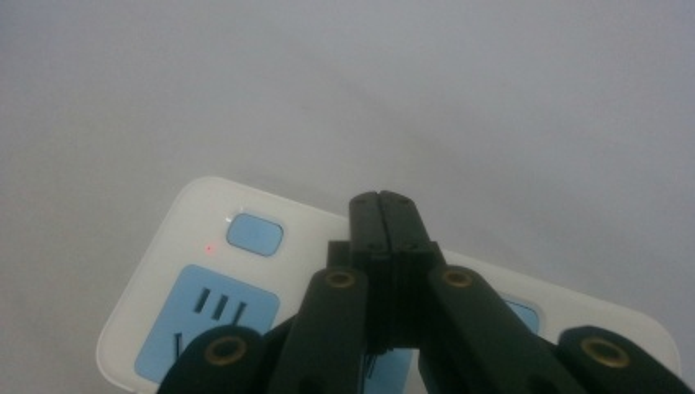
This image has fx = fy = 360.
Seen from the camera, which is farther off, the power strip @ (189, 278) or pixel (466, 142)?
pixel (466, 142)
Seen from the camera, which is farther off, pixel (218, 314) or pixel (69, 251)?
pixel (69, 251)
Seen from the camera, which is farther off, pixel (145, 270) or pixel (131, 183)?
pixel (131, 183)
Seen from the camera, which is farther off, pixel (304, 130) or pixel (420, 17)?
pixel (420, 17)
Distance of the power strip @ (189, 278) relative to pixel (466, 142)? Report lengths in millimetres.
131 millimeters
